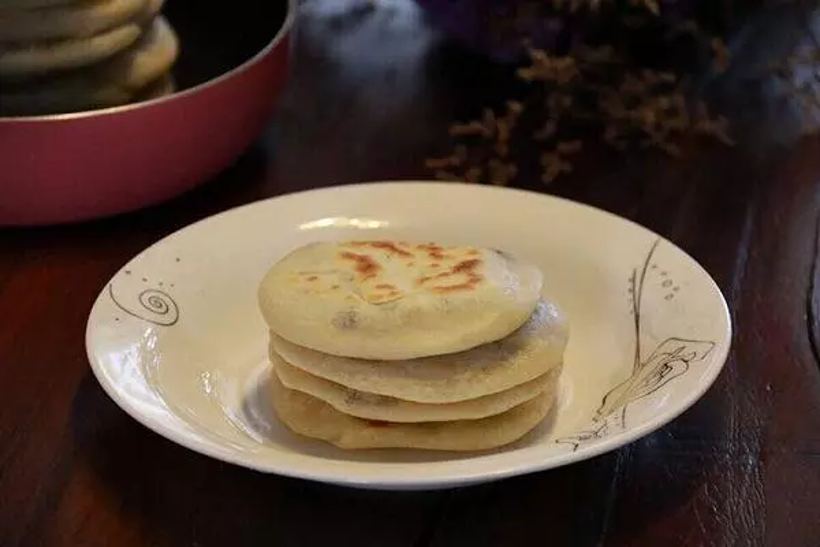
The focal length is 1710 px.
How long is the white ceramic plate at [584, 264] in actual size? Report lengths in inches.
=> about 9.0 inches
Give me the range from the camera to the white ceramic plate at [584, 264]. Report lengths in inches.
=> about 25.3 inches
